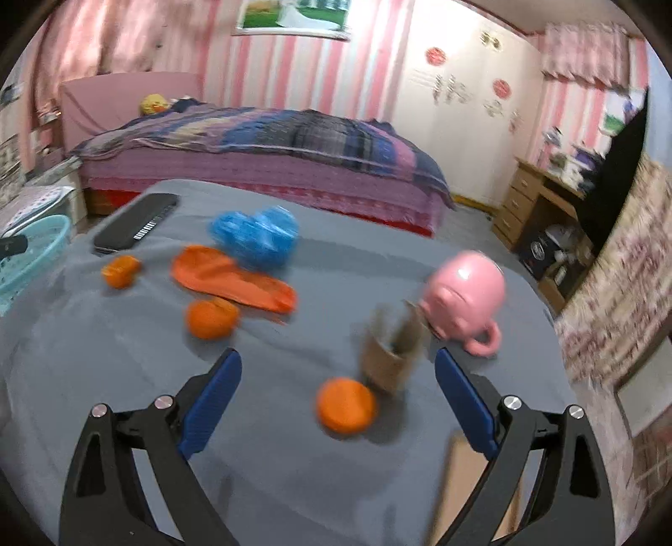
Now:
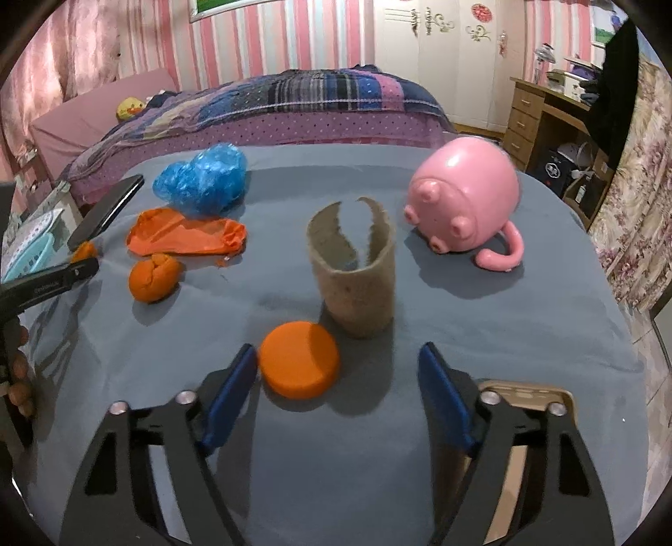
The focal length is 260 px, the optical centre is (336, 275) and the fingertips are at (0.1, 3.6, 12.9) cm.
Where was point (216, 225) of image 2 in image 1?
[270, 284]
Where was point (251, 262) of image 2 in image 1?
[302, 324]
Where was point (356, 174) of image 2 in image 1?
[385, 263]
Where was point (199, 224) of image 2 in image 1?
[253, 278]
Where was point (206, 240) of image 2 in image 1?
[261, 296]
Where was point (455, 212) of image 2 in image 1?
[458, 314]
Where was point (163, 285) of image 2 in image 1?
[225, 329]
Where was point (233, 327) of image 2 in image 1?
[290, 375]
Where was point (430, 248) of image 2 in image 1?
[433, 333]
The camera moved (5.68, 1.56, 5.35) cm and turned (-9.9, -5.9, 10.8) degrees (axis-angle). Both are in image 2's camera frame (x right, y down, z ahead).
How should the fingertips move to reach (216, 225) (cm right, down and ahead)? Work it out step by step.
Match in image 1: (270, 284)
Lens distortion: too large to triangulate
Estimated depth: about 19.5 cm
Right of the camera: about -9.9 cm
Down from the camera: about -4.1 cm
From the fingertips = (right, down, depth) - fingertips = (-9.9, -4.1, 19.5) - (0.1, 3.6, 12.9) = (-10.0, -7.7, 6.6) cm
Between the fingers? no
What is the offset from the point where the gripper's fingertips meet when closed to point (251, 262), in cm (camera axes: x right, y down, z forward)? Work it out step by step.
Match in image 1: (302, 324)
Lens distortion: small
Corrected for the turn = (302, 324) rotated by (9.9, 5.9, -10.8) degrees = (335, 281)
Disparity in x = 335 - 251 = 84 px
Pixels from centre = 335 - 336 = -1 px
Depth = (focal length * move right - pixels from centre * move ahead) / disparity = (260 * 5.68 - (-1) * 5.35) / 84 = (1476.8 - (-5.35)) / 84 = 1482.15 / 84 = 17.6 cm
Right of the camera: about -6.0 cm
Down from the camera: about -1.0 cm
From the fingertips = (right, down, depth) - fingertips = (-6.0, -1.0, 17.6) - (0.1, 3.6, 12.9) = (-6.1, -4.6, 4.7) cm
Between the fingers? no
